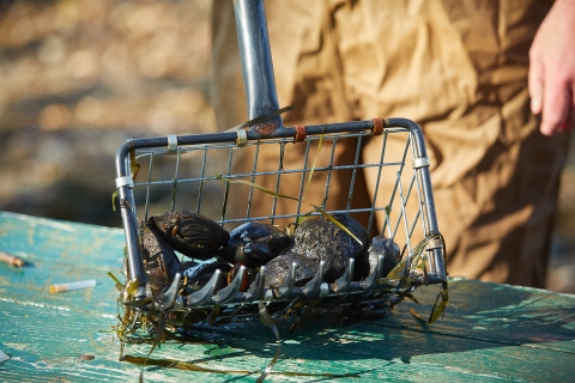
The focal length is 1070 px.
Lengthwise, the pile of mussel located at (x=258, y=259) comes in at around 237 mm.
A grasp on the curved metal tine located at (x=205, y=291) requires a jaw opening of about 12 mm.
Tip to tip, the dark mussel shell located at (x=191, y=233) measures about 75 mm.
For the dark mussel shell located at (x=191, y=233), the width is 39 mm.
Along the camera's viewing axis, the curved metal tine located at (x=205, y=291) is 916 mm out.
